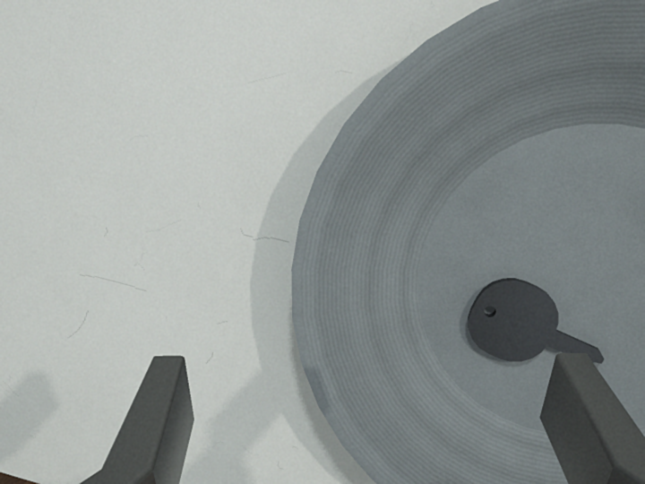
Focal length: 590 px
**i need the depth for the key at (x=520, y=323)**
The key at (x=520, y=323) lies at roughly 19.7 cm from the camera.

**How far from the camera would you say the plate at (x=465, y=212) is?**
From where the picture was taken, the plate at (x=465, y=212) is about 19.4 cm away.

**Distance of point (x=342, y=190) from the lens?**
The distance from the camera to point (x=342, y=190) is 18.4 cm.

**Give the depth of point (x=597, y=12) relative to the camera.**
Along the camera's viewing axis, point (x=597, y=12) is 16.1 cm out.

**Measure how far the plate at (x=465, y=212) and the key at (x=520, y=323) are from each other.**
The distance of the plate at (x=465, y=212) from the key at (x=520, y=323) is about 4.2 cm.

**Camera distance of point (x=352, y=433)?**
The z-distance from the camera to point (x=352, y=433) is 20.3 cm.

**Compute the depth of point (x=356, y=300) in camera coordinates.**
The scene depth at point (x=356, y=300) is 19.8 cm.

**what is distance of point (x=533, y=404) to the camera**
The camera is separated from point (x=533, y=404) by 20.7 cm.

